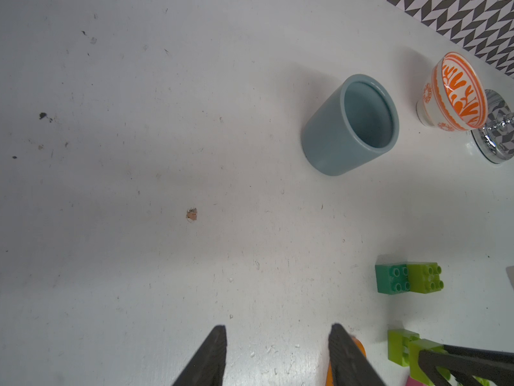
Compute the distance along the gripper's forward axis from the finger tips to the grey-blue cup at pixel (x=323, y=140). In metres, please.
0.168
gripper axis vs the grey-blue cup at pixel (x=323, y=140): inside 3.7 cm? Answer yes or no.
No
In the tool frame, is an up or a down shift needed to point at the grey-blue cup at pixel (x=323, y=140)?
up
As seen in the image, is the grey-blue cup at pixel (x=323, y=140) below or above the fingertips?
Above
